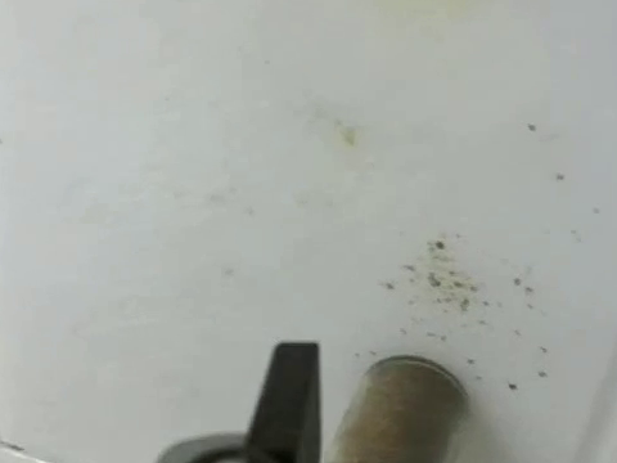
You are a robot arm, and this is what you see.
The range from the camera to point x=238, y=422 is 387 millimetres.
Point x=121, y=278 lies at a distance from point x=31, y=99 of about 74 millimetres.
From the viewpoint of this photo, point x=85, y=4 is 325 millimetres away.
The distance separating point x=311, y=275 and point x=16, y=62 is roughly 128 millimetres.
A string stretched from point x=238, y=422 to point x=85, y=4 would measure 171 millimetres.
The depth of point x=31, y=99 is 350 millimetres.
